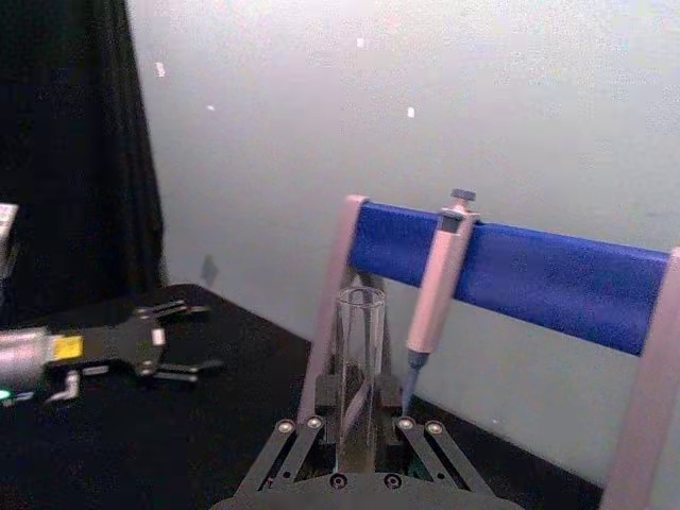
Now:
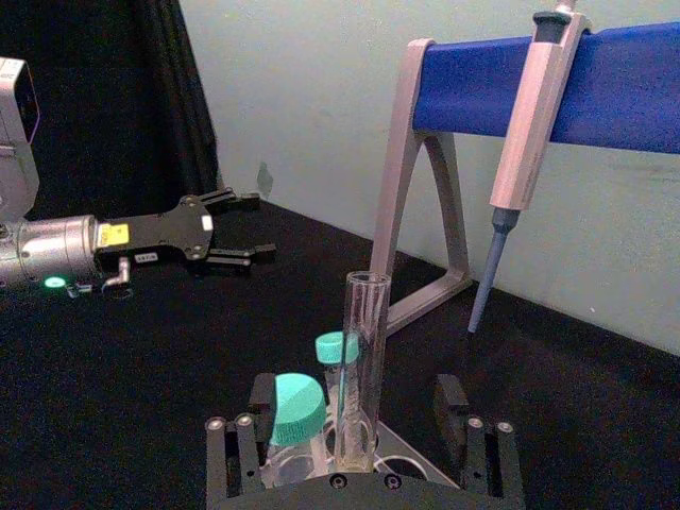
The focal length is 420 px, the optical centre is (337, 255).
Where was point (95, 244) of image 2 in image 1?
[46, 358]
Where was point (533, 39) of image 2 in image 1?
[440, 227]
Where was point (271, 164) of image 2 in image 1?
[217, 257]
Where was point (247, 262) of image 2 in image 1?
[193, 378]
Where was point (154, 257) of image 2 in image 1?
[103, 370]
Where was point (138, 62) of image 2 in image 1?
[94, 149]
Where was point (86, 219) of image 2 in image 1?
[39, 332]
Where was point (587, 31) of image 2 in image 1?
[478, 222]
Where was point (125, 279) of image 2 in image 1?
[74, 394]
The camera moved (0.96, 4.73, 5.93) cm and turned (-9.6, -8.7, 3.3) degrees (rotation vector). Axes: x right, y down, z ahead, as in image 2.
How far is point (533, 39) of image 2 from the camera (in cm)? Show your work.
Same point in image 1: (440, 227)
Lens distortion: small
Without the rotation = (440, 227) rotated by (9.6, 8.7, -3.3) degrees = (511, 143)
Shift in y = 143 - 39 = 104 px
Pixels from centre = 143 - 255 = -112 px
Depth = (focal length * move down - pixels from centre * move ahead) / shift = (420 * 4.73 - (-112) * 5.93) / 104 = (1986.6 - (-664.16)) / 104 = 2650.76 / 104 = 25.5 cm
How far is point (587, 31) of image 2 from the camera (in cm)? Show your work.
Same point in image 1: (478, 222)
Lens distortion: small
Without the rotation = (478, 222) rotated by (9.6, 8.7, -3.3) degrees = (555, 134)
Shift in y = 134 - 31 = 103 px
Pixels from centre = 134 - 255 = -121 px
Depth = (focal length * move down - pixels from centre * move ahead) / shift = (420 * 4.73 - (-121) * 5.93) / 103 = (1986.6 - (-717.53)) / 103 = 2704.13 / 103 = 26.3 cm
